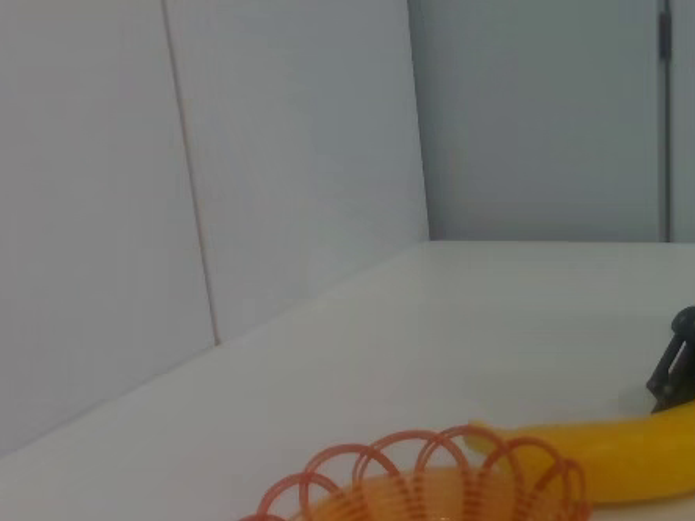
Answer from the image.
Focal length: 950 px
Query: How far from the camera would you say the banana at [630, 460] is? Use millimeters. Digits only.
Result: 437
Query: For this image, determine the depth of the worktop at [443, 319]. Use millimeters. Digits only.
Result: 748
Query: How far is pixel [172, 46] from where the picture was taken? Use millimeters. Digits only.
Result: 675
